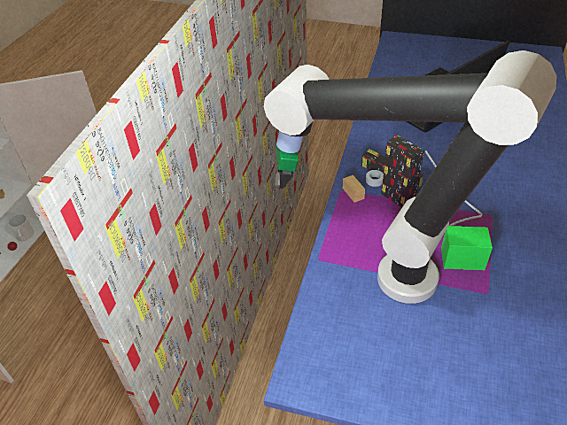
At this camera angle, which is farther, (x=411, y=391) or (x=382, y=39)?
(x=382, y=39)

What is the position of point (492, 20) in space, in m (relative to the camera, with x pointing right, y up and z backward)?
(0.791, 0.727, -2.113)

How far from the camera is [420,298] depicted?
4.273ft

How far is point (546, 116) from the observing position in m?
1.810

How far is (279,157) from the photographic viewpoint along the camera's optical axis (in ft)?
4.263

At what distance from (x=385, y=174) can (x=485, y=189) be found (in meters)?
0.299

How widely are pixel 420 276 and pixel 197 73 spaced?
721mm

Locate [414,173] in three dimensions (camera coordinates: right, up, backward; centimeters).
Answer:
(34.0, 10.0, -144.9)

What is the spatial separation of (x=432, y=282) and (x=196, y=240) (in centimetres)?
63.6

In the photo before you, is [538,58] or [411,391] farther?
[411,391]

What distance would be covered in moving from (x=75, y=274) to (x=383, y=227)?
31.94 inches

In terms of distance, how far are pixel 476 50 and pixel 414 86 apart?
1284 mm

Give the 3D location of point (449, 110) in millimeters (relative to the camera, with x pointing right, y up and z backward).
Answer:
(286, 176, -958)

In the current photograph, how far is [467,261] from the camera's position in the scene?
135.8cm

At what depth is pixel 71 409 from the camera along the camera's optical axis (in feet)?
6.838

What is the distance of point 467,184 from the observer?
40.90 inches

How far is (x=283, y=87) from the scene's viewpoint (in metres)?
1.174

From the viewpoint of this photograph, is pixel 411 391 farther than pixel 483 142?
Yes

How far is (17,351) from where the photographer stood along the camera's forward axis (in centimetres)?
227.3

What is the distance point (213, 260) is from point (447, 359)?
771 millimetres

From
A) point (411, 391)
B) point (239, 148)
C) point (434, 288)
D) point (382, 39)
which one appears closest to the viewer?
point (411, 391)

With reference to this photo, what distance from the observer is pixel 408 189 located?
1478 millimetres

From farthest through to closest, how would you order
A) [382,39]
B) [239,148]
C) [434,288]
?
1. [382,39]
2. [239,148]
3. [434,288]
